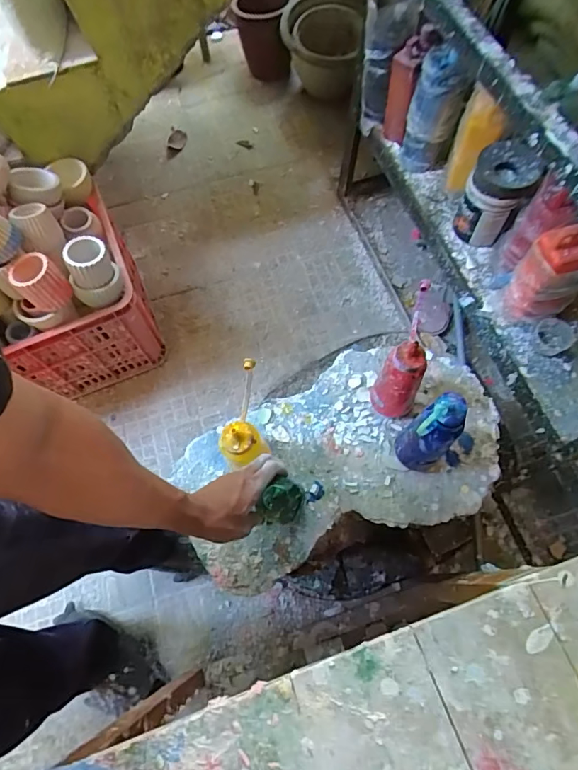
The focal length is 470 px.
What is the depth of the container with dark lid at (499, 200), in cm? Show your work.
Edge pixels: (523, 143), (466, 244)
True size ≈ 23.3 cm
Apparent size = √((523 - 466)² + (244 - 143)²) = 116 px
Distance = focal length × true size / apparent size = 470 × 23.3 / 116 = 94.4 cm
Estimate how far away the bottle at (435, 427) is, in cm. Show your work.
Edge pixels: (402, 464), (465, 401)
True size ≈ 12.9 cm
Apparent size = √((465 - 402)² + (464 - 401)²) = 89 px
Distance = focal length × true size / apparent size = 470 × 12.9 / 89 = 68.1 cm
